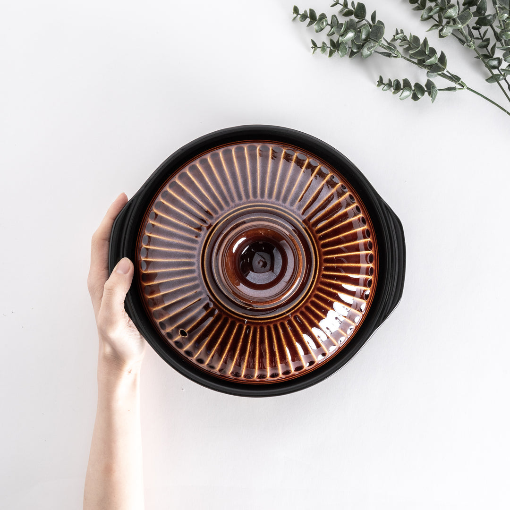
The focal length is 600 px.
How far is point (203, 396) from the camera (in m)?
0.68
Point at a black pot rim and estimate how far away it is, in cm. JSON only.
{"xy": [369, 202], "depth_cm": 56.3}
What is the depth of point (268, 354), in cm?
54.0
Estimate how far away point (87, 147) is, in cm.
68.0
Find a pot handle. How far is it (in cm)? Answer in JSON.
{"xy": [394, 262], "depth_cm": 56.8}
